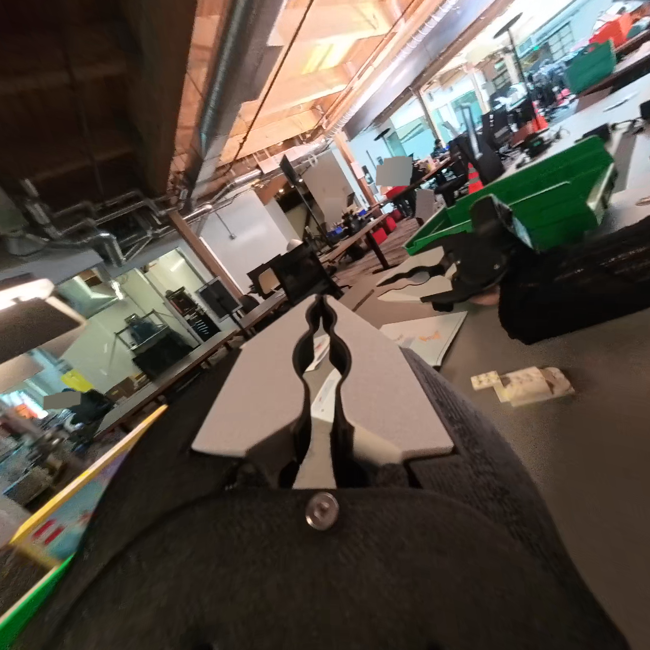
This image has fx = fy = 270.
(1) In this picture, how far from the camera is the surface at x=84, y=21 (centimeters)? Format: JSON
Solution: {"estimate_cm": 229.7}
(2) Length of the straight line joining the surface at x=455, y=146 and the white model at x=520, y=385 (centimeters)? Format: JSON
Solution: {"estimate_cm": 497.1}
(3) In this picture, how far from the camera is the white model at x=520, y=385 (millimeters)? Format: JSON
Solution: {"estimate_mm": 251}
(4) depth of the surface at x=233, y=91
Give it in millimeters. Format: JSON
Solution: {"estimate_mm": 2787}
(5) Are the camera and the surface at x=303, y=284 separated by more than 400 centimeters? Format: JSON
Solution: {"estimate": false}
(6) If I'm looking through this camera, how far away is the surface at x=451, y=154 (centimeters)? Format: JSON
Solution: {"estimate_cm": 414.3}
